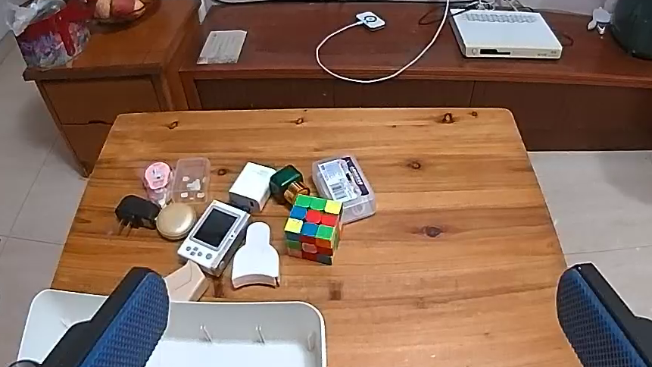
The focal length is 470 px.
Relative to the gold round compact, is steering to the left a move away from or toward it? -> toward
Which way should a virtual pan shift the view, left or right, so that the gold round compact drifts toward the edge? -> right
